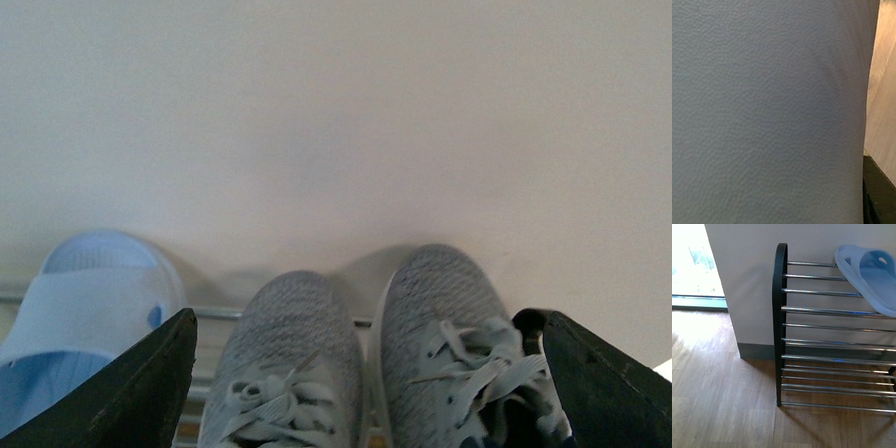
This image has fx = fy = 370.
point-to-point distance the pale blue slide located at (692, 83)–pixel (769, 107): 14mm
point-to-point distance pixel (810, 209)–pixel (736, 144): 17mm
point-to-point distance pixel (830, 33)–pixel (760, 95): 18mm
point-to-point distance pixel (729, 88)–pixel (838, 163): 25mm
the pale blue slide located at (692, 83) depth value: 64mm
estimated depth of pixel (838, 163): 71mm
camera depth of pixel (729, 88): 64mm
